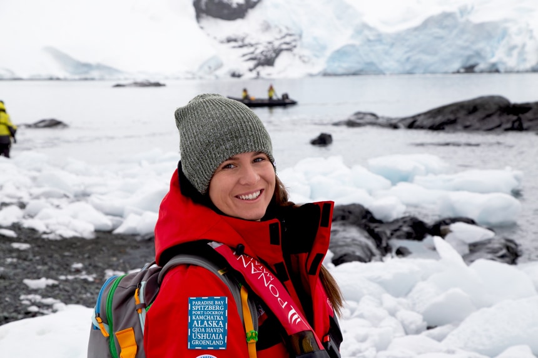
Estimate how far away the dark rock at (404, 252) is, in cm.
582.8
